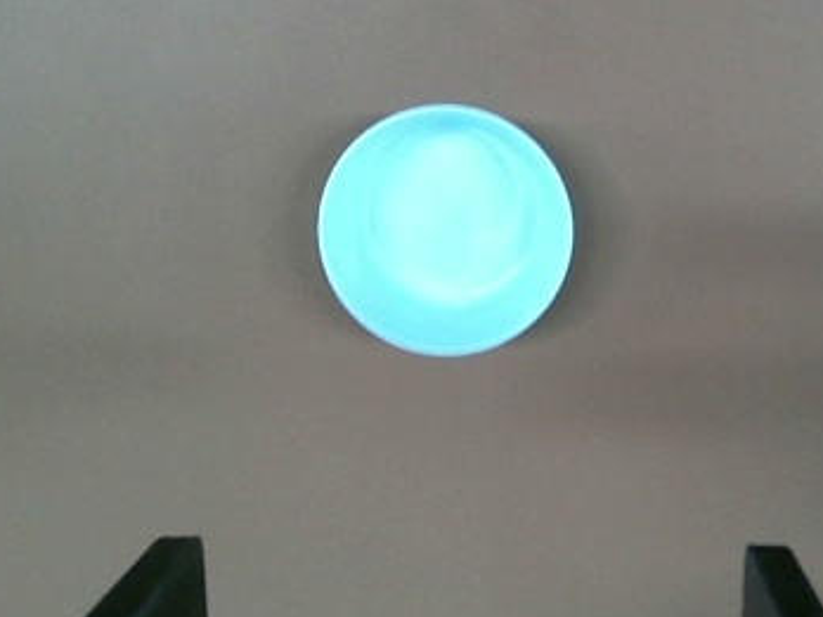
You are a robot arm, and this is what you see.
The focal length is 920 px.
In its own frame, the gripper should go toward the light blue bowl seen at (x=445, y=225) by 4 cm left and 2 cm up.
